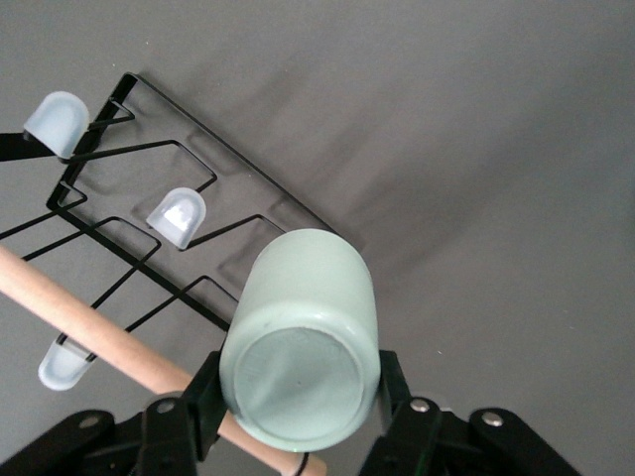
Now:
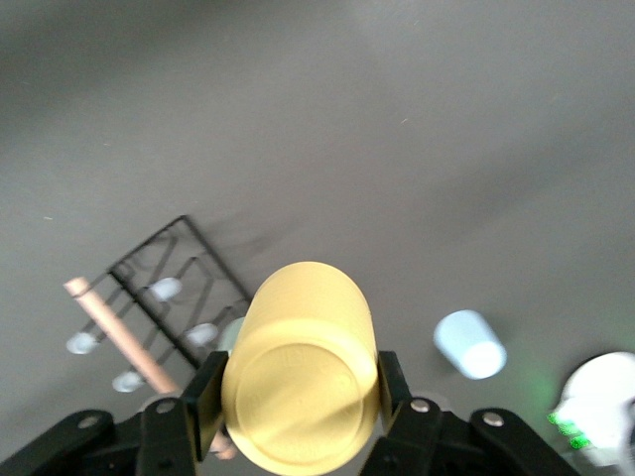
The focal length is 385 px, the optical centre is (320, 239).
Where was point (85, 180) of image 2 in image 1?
out of view
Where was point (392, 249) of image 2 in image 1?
[520, 32]
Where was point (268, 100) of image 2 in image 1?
out of view
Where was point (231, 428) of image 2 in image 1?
moved
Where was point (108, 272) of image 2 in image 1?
[51, 211]
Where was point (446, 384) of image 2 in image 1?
out of view
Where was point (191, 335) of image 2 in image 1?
[156, 225]
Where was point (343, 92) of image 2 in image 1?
out of view
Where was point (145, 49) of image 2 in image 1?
out of view
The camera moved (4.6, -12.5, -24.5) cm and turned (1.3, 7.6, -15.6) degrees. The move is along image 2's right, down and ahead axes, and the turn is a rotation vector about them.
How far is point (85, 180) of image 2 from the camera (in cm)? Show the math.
In image 1: out of view, so can't triangulate
Depth ≈ 49.9 cm
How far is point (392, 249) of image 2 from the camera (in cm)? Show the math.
In image 1: (520, 32)
Lens distortion: small
Corrected for the turn = (520, 32) rotated by (-1.3, -7.6, 15.6) degrees = (500, 106)
Parallax in y = 106 - 249 = -143 px
Pixels from centre = 106 - 239 = -133 px
Depth = (focal length · move down - pixels from centre · move ahead) / parallax = (385 · (-12.5) - (-133) · (-24.5)) / (-143) = (-4812.5 - 3258.5) / (-143) = -8071 / (-143) = 56.4 cm
